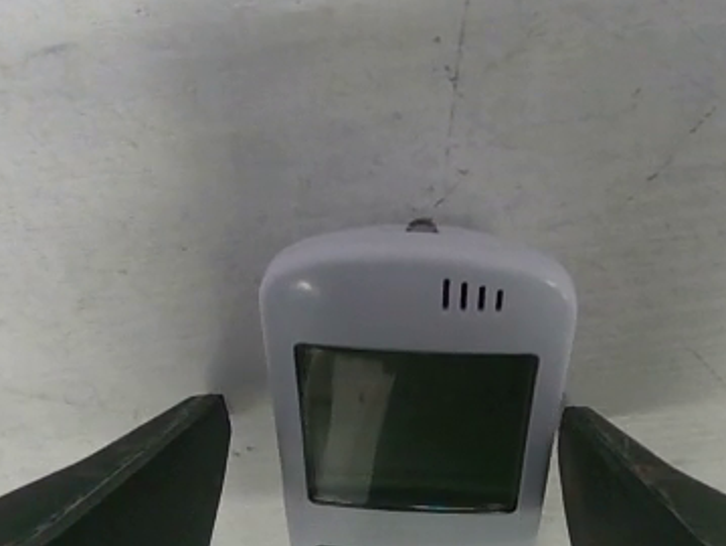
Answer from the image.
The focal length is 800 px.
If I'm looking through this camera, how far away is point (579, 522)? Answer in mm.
125
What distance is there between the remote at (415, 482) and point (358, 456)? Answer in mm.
11
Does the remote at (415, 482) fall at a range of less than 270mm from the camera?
yes
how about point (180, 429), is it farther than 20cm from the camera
no
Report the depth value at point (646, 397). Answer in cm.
14.5
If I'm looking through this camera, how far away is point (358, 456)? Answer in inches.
5.1
